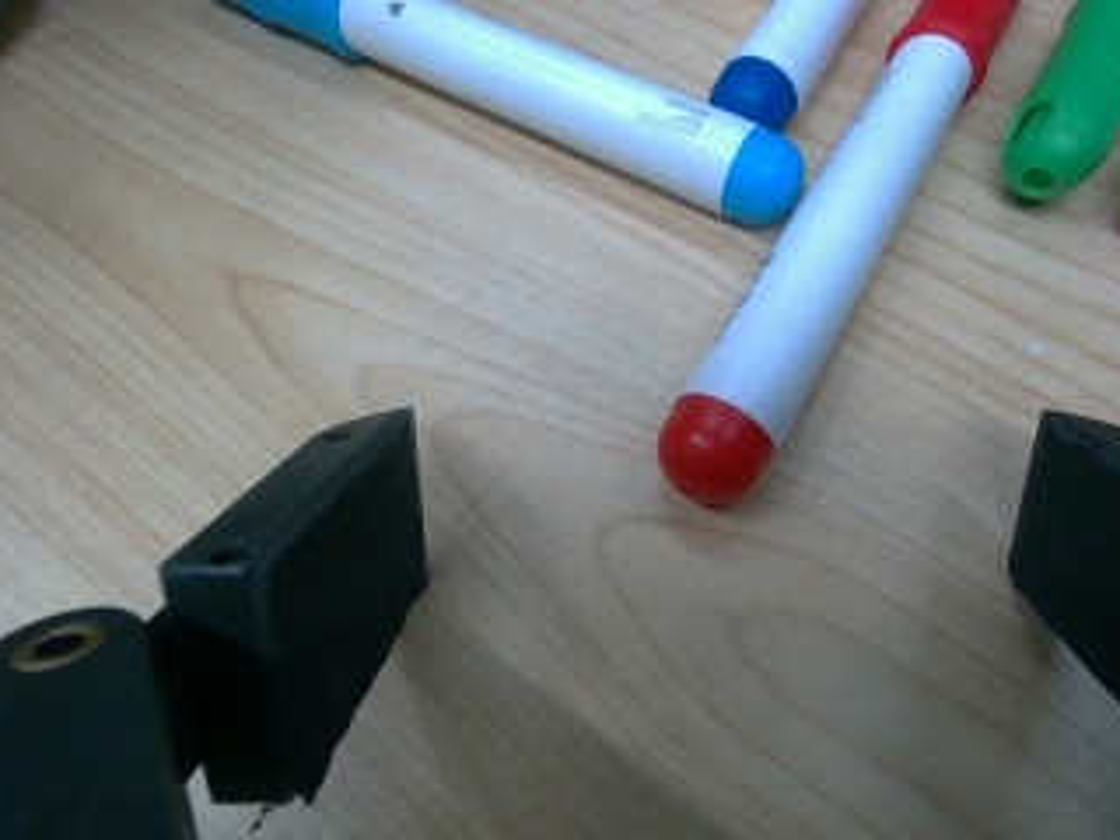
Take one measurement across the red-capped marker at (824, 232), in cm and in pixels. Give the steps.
True span ≈ 1.5 cm
Edge pixels: (792, 213), (876, 264)
Apparent span = √((876 - 792)² + (264 - 213)²) = 98 px
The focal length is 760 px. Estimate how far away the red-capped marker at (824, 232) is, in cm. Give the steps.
Depth = focal length · true span / apparent span = 760 · 1.5 / 98 = 11.6 cm
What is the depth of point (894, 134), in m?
0.120
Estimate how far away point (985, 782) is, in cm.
9.0
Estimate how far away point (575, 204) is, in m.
0.132
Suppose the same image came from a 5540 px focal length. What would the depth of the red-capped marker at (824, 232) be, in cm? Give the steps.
Depth = focal length · true span / apparent span = 5540 · 1.5 / 98 = 84.8 cm
